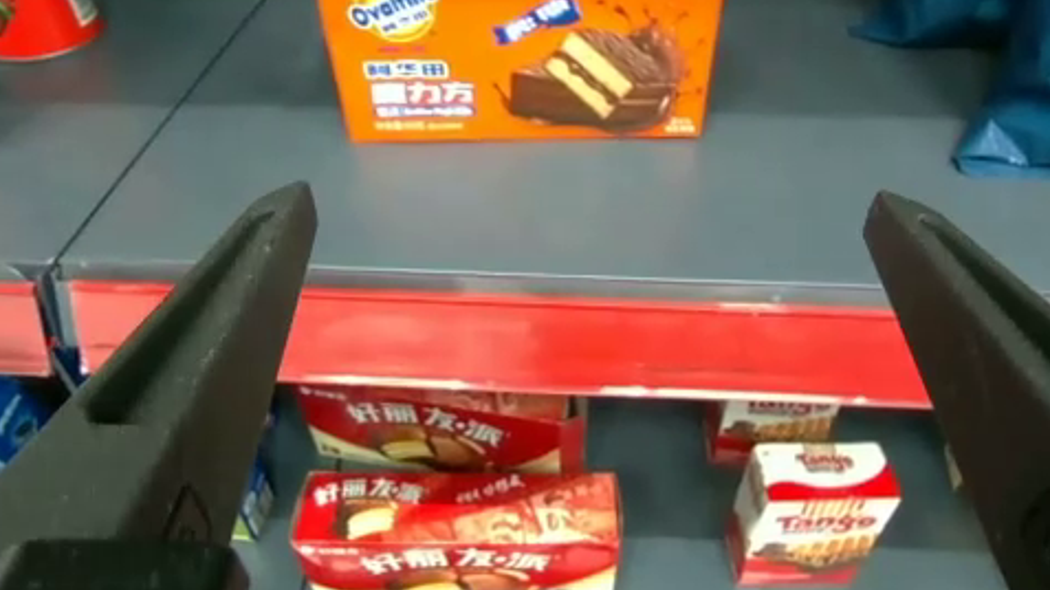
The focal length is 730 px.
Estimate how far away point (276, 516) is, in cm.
62.5
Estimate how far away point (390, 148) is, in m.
0.363
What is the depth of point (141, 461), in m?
0.070
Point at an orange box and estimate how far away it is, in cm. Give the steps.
Location: (520, 20)
Edges: (325, 25), (719, 21)
Apparent size = √((719 − 325)² + (25 − 21)²) = 394 px
Real size ≈ 18.2 cm
Distance from the camera = focal length × real size / apparent size = 730 × 18.2 / 394 = 33.7 cm
